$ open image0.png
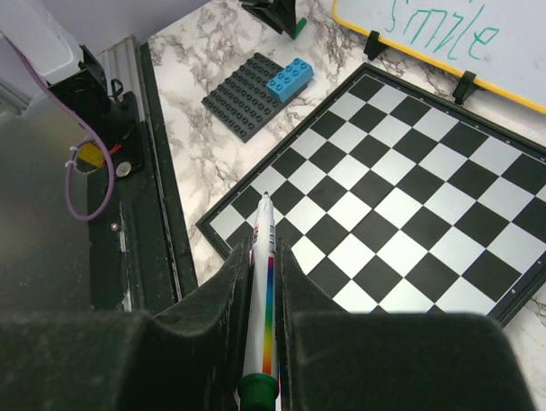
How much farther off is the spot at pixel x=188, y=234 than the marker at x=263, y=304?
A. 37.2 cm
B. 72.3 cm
A. 37.2 cm
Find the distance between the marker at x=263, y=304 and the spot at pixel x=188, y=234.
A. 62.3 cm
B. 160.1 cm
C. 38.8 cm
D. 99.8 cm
C. 38.8 cm
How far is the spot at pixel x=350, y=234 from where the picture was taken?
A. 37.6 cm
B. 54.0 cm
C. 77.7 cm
A. 37.6 cm
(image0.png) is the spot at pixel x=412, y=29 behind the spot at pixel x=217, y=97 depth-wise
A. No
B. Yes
A. No
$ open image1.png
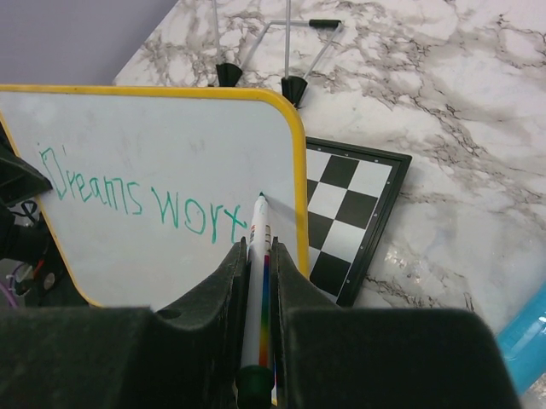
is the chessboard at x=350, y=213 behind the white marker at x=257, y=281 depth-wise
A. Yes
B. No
A. Yes
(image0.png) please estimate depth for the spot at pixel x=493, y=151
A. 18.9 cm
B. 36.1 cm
B. 36.1 cm
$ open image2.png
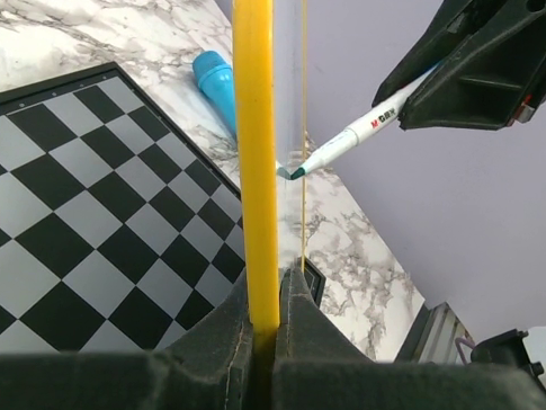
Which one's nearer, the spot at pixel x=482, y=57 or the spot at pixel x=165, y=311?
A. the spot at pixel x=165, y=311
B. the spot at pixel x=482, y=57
B. the spot at pixel x=482, y=57
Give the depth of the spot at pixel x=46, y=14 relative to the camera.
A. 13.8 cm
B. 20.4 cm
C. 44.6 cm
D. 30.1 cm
C. 44.6 cm
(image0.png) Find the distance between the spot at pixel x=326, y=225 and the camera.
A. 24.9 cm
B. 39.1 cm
B. 39.1 cm
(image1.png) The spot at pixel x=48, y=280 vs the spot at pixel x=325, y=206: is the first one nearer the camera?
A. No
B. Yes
A. No
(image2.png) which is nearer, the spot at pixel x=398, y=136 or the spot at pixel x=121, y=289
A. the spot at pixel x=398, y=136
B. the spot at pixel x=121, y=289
B. the spot at pixel x=121, y=289
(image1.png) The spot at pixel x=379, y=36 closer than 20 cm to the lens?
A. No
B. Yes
A. No
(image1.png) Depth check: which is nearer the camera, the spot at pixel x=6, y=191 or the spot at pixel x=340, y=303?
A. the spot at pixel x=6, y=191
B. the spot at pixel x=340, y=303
B. the spot at pixel x=340, y=303
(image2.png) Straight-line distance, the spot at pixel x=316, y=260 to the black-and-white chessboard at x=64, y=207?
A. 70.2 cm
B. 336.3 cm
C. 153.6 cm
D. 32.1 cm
D. 32.1 cm
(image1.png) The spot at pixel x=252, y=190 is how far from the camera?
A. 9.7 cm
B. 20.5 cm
B. 20.5 cm
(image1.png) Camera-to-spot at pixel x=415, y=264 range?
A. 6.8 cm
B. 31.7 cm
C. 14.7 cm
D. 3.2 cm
B. 31.7 cm
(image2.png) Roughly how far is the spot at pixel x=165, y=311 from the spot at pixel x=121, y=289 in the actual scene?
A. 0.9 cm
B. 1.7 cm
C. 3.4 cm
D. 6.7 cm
C. 3.4 cm
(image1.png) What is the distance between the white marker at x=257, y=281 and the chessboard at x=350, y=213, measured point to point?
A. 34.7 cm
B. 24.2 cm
B. 24.2 cm
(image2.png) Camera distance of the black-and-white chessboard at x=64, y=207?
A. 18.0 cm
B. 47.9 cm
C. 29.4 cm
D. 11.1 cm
C. 29.4 cm
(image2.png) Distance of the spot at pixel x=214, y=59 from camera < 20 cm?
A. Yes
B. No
B. No
